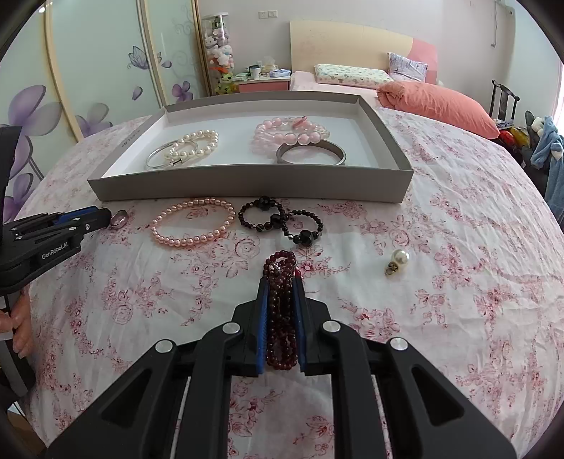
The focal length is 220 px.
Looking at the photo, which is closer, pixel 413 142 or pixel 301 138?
pixel 301 138

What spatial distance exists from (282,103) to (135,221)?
25.9 centimetres

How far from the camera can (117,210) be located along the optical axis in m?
0.184

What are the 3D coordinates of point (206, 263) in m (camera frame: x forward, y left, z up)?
(0.143, 0.052, -0.023)

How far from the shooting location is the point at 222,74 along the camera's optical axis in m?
1.656

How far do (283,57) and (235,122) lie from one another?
203.3cm

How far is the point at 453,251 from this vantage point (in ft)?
0.449

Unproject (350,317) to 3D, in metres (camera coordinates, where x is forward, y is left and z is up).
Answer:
(0.116, -0.040, -0.050)

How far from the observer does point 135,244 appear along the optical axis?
15.5 centimetres

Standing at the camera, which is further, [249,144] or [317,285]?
[249,144]

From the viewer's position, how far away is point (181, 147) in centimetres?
24.6

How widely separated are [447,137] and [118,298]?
47.5cm

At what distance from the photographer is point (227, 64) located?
157.7 centimetres

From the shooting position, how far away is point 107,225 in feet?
0.558

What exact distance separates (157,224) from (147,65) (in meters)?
1.594

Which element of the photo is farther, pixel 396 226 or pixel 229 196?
pixel 229 196

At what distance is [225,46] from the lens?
1.439m
